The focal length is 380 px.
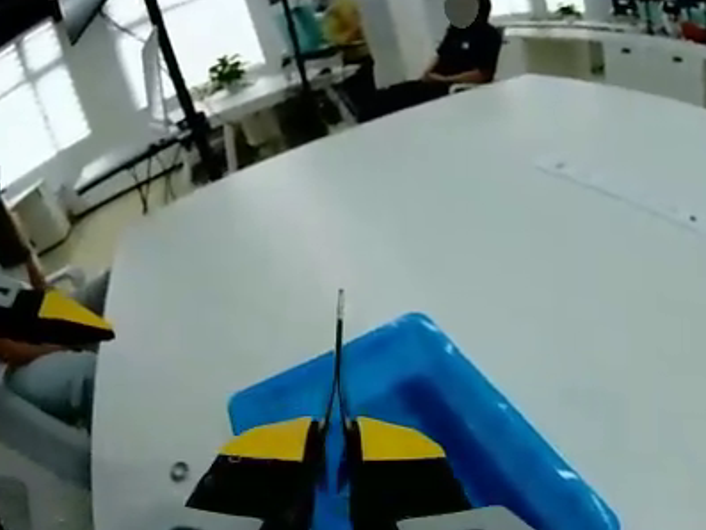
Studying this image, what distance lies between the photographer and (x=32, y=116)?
2.836 metres

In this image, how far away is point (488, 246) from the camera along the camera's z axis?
0.341 metres

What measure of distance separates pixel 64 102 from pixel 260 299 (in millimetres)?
4446

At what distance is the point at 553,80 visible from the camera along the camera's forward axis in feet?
2.761

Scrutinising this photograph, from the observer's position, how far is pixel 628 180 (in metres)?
0.368

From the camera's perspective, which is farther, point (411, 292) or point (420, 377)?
point (411, 292)

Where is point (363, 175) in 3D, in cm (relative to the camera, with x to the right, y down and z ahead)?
(1.7, -13.3, 54.9)

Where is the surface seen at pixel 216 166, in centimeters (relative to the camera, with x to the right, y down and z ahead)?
(-38.3, -27.4, 97.8)

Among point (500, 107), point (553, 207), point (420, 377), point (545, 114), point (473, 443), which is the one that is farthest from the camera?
point (500, 107)

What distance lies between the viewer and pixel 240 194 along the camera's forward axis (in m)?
0.608

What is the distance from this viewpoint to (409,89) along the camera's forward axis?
82.55 inches

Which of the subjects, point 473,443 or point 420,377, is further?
point 420,377

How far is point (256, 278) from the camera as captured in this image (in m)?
0.386

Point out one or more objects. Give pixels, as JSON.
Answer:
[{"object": "tweezers", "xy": [336, 360]}]

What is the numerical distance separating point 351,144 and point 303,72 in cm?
120.8

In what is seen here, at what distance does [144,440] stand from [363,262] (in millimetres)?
254

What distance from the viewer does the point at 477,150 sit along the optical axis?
1.753 feet

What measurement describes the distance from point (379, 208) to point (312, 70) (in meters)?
1.986
